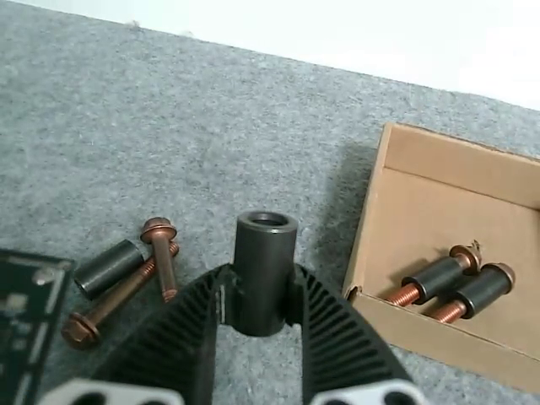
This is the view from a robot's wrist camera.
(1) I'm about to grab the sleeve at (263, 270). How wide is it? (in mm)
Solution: 19 millimetres
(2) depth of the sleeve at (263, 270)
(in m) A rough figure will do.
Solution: 0.12 metres
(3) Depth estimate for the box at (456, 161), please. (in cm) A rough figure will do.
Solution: 29 centimetres
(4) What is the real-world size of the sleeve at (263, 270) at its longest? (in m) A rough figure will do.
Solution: 0.04 metres
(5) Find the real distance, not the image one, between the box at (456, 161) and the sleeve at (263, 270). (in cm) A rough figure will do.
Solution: 22 centimetres
